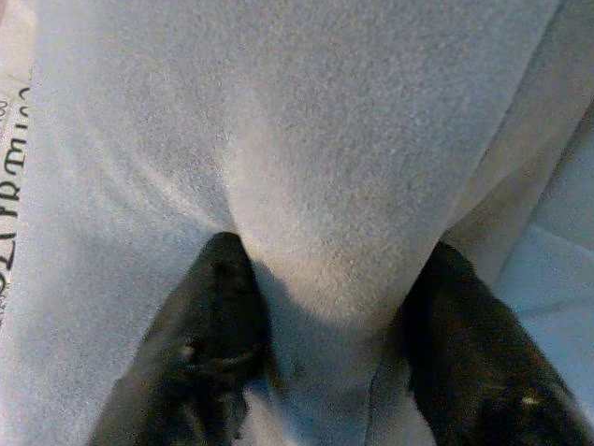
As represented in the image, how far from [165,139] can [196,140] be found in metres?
0.011

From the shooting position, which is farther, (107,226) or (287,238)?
(107,226)

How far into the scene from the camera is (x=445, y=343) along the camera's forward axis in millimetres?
65

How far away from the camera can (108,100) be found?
0.313ft

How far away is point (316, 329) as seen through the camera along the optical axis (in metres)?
0.072

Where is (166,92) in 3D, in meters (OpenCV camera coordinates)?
(-0.029, -0.029, 0.084)

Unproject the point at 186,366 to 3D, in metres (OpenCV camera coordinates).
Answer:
(-0.017, 0.023, 0.061)

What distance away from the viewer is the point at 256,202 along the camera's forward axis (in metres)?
0.073

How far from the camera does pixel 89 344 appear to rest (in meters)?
0.103

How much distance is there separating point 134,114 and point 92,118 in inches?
0.73

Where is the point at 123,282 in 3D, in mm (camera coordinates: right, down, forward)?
(-47, 16, 104)

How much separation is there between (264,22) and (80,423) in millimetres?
104

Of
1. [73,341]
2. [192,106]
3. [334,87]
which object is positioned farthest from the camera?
[73,341]

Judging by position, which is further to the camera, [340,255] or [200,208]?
[200,208]

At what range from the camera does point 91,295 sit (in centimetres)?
10.6

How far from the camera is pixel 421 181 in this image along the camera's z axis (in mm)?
60

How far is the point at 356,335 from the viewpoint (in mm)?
71

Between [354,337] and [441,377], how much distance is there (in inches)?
0.63

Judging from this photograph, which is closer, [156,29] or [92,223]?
[156,29]

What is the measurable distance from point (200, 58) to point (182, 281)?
0.144ft

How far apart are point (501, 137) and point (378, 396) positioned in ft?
0.184

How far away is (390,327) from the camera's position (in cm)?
7.2

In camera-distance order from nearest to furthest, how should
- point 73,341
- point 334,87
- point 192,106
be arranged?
1. point 334,87
2. point 192,106
3. point 73,341
